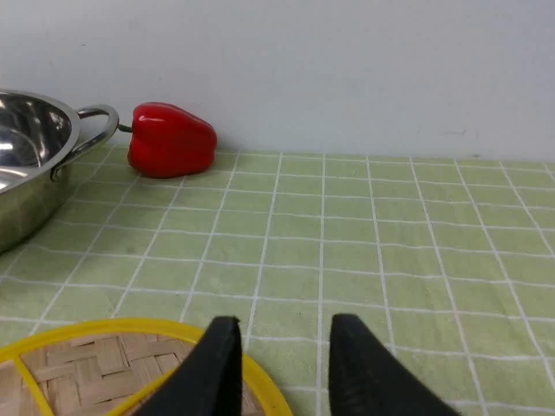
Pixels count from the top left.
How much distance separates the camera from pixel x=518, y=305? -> Estimated at 36.6 centimetres.
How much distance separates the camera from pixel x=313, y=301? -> Estimated at 36.5 centimetres.
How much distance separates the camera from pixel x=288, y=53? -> Estimated at 52.2 centimetres.
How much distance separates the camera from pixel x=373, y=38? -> Estimated at 50.8 centimetres.
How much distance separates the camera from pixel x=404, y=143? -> Estimated at 56.7 centimetres.
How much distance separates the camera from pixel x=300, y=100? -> Estimated at 54.8 centimetres.
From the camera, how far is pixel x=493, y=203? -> About 49.1 centimetres from the camera.
